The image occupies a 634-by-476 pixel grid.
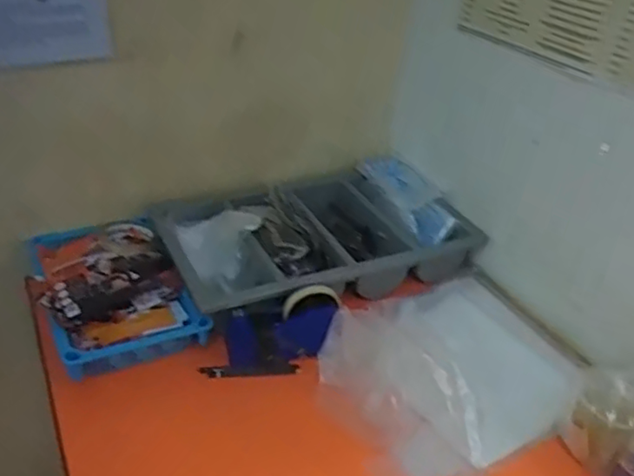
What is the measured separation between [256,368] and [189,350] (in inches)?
3.78

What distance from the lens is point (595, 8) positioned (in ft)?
2.688

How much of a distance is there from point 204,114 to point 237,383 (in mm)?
489

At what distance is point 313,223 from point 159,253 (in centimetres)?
25.3

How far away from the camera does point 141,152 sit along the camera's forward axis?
43.34 inches

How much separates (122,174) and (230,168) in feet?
0.636

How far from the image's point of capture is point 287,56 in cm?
113.7

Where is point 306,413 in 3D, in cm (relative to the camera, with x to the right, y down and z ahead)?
(-1.5, 23.6, 83.4)

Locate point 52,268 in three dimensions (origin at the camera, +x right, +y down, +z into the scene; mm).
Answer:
(-419, 49, 982)

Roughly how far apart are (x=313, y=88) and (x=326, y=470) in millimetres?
709

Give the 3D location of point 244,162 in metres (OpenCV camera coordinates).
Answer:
(-0.137, -0.142, 1.171)

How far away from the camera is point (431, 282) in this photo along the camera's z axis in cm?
107.8

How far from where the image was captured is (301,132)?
1215 mm

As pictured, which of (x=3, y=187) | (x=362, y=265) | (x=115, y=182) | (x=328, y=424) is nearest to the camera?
(x=3, y=187)

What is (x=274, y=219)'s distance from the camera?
1014 mm

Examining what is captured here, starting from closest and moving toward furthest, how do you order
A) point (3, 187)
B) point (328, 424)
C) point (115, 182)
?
point (3, 187), point (328, 424), point (115, 182)

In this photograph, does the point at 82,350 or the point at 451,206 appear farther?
the point at 451,206

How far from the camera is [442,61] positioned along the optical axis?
3.561 ft

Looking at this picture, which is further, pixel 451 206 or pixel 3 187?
pixel 451 206

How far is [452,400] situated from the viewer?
723 mm

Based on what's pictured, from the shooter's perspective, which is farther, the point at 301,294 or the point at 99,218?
the point at 99,218

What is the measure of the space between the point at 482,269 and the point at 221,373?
0.486 meters

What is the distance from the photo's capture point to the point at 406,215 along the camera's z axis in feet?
3.517
